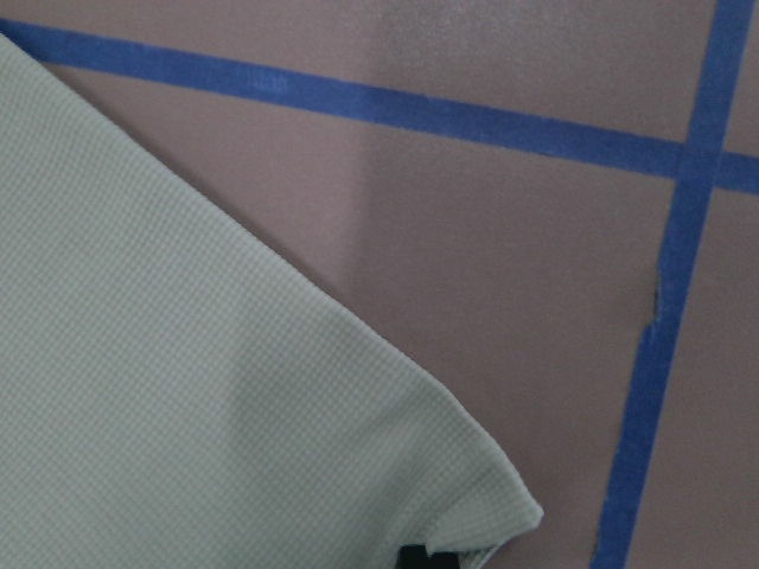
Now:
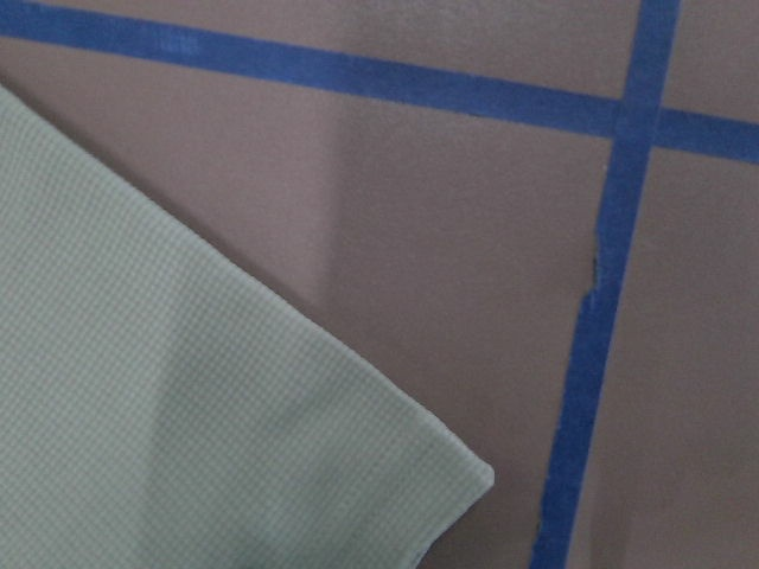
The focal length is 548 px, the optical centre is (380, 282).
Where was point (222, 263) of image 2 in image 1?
[303, 287]
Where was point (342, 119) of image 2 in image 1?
[419, 155]
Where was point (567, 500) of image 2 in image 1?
[623, 522]
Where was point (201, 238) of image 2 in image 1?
[284, 263]
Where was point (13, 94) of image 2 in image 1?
[116, 126]
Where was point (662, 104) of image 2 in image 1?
[724, 148]
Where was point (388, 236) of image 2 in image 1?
[459, 265]
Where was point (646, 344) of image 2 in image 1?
[704, 374]
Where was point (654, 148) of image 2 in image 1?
[715, 189]
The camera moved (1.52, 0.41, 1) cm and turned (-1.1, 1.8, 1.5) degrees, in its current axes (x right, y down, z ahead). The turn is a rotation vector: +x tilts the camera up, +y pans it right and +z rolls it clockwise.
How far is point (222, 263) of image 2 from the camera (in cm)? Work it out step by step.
In image 1: (303, 287)
Lens distortion: small
With the camera's turn undone = (303, 287) rotated by (1.1, -1.8, -1.5) degrees = (285, 279)
Parallax in x = 285 - 222 = 63 px
Pixels from centre = 285 - 380 = -95 px
Depth = (focal length * move right - pixels from centre * move ahead) / parallax = (548 * 1.52 - (-95) * 1) / 63 = (832.96 - (-95)) / 63 = 927.96 / 63 = 14.7 cm
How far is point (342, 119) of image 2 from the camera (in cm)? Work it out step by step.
In image 1: (419, 155)
Lens distortion: small
With the camera's turn undone = (419, 155) rotated by (1.1, -1.8, -1.5) degrees = (398, 143)
Parallax in x = 398 - 342 = 56 px
Pixels from centre = 398 - 380 = 18 px
Depth = (focal length * move right - pixels from centre * move ahead) / parallax = (548 * 1.52 - 18 * 1) / 56 = (832.96 - 18) / 56 = 814.96 / 56 = 14.6 cm
